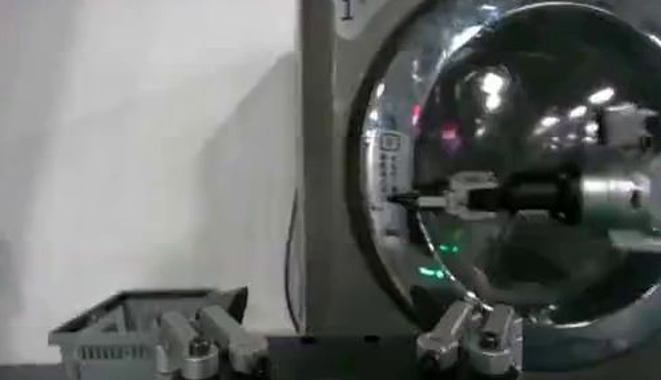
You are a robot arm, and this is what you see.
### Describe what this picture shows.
A robot arm with a gripper is in front of a machine with a large round, shiny door, with a plastic basket at the lower left beside a pale wall.

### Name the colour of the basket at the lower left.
Grey

### Tell me the distance from the camera to the door @ (526, 105).
653 millimetres

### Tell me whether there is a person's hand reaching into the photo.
No, there isn't.

